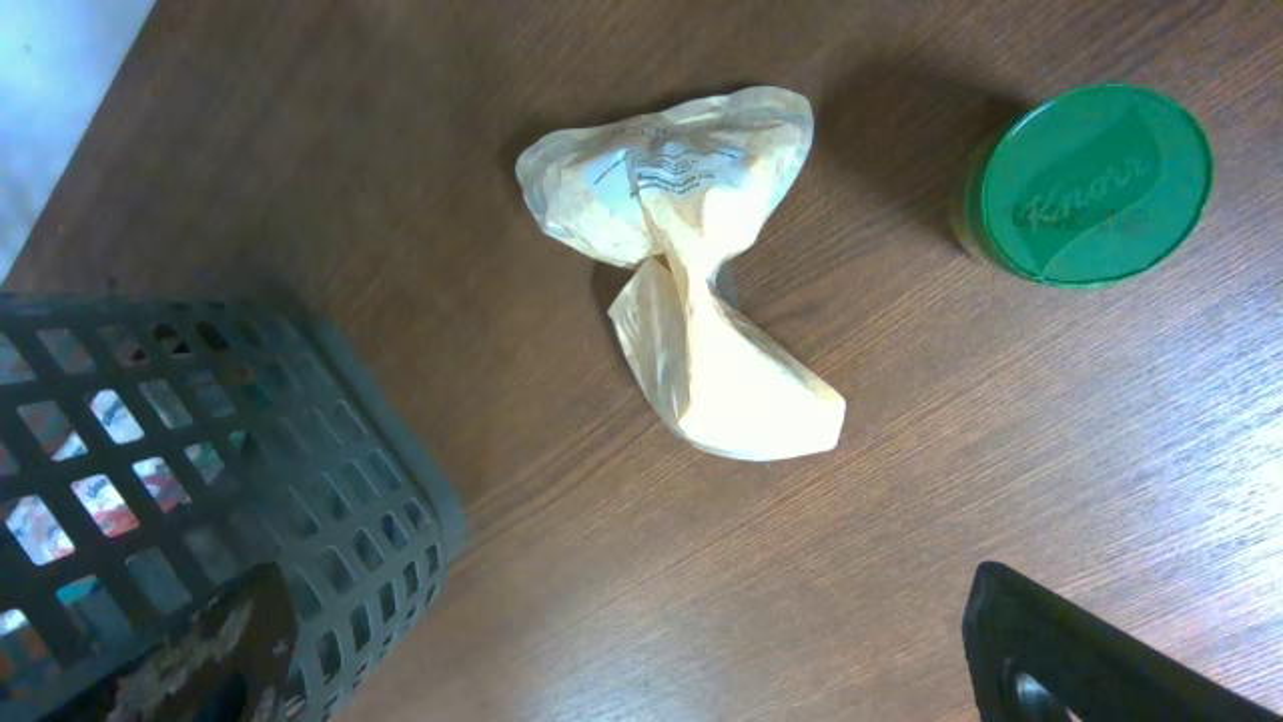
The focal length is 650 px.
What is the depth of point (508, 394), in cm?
39.9
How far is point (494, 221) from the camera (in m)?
0.379
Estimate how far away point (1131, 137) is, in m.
0.207
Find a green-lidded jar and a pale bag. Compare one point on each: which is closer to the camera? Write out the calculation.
Green-lidded jar: at (1079, 203), depth ≈ 21.6 cm
Pale bag: at (656, 189), depth ≈ 27.0 cm
Comparison: 21.6 < 27.0
Answer: green-lidded jar
